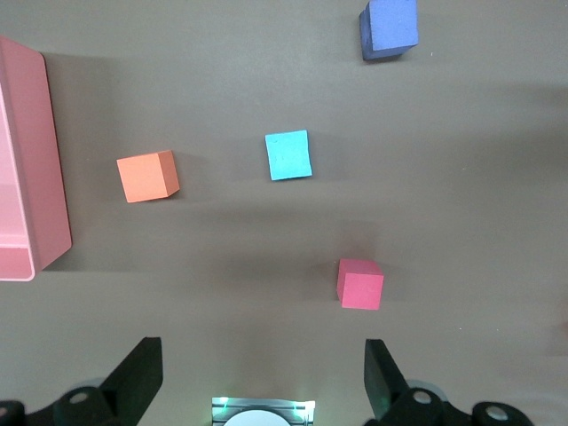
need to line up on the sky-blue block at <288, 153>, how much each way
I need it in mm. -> 13 to the right and 122 up
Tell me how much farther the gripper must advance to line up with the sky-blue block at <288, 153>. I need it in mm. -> 318
